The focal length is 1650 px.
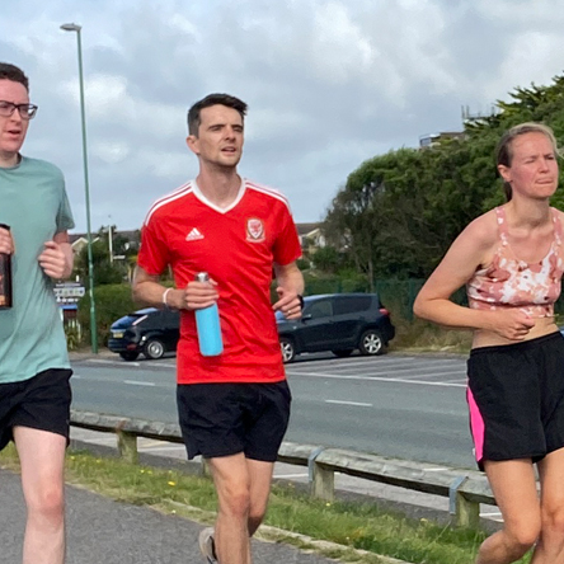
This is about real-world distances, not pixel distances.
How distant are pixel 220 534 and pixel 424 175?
40400 mm

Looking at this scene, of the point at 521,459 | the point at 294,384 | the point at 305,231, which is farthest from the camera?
the point at 305,231

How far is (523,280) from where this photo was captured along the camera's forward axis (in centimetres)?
509

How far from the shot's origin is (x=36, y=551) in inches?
204

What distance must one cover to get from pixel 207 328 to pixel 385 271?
4204 cm

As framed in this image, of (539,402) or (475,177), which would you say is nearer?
(539,402)

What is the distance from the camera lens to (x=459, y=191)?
144 feet

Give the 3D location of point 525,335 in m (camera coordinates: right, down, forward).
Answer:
(0.74, 0.16, 5.09)

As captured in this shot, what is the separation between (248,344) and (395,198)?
41.5m

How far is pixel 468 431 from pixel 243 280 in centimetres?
1202

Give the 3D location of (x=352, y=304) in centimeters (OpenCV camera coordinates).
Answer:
(166, 52, 3911)

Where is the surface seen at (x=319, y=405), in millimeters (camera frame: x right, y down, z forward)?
(493, 1640, 22021)

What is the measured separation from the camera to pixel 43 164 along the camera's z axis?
531 cm

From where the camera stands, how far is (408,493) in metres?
11.1

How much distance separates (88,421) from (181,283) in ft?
23.0

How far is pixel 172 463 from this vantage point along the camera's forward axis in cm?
1303

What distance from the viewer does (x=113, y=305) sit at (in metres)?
44.8

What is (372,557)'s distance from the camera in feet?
24.0

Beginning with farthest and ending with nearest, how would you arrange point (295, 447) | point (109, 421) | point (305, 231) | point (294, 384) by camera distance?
point (305, 231) → point (294, 384) → point (109, 421) → point (295, 447)

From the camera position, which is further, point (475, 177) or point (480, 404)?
point (475, 177)

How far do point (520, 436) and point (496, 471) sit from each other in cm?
14

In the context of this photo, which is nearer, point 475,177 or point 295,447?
point 295,447

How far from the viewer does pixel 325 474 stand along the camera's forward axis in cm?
975
